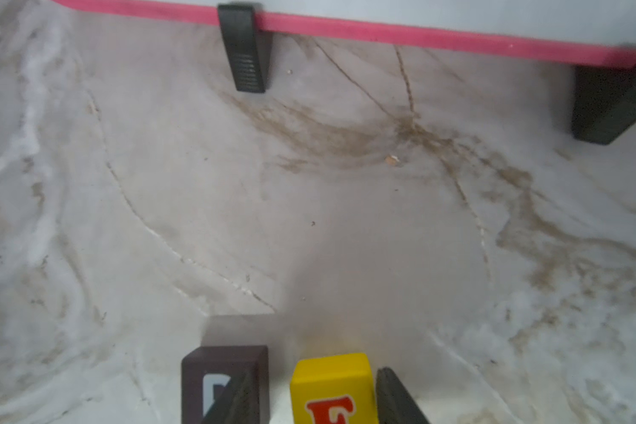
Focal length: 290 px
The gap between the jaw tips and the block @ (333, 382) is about 0.6 centimeters.
